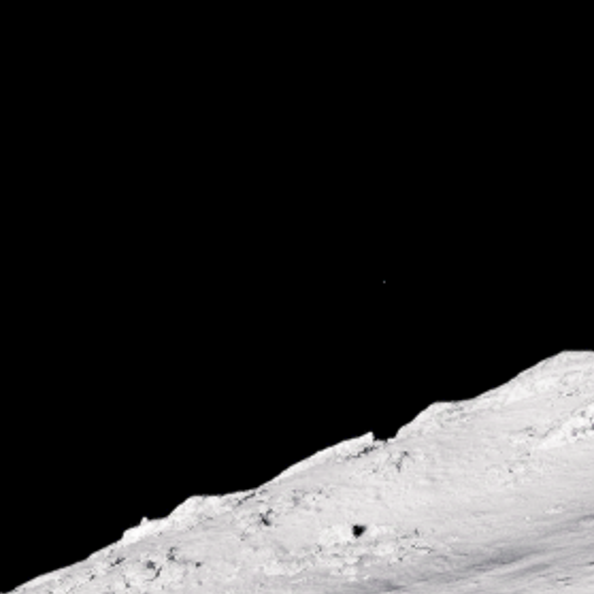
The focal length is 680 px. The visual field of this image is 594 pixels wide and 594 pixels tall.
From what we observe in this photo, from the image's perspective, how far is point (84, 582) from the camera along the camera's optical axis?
2010 inches

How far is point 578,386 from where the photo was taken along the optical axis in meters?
61.5

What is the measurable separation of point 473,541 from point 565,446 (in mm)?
16053

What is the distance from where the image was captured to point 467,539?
38.6 metres

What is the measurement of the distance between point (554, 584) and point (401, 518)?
2106 centimetres

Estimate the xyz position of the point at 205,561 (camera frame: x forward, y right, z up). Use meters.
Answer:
(45.90, -6.36, -18.70)

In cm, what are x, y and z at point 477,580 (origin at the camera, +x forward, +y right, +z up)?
(2978, 820, -1305)

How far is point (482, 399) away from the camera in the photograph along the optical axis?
70375 millimetres

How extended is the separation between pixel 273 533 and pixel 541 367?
139ft

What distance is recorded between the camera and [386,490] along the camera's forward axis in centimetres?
5107

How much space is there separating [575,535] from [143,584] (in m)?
28.4

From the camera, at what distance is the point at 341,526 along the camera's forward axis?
43785 mm

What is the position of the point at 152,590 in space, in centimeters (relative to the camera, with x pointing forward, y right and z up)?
(4380, -963, -1989)

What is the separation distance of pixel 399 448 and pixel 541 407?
43.3 feet

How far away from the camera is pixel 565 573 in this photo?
25823 mm

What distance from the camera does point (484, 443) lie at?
182 ft

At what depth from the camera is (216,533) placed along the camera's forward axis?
169 ft
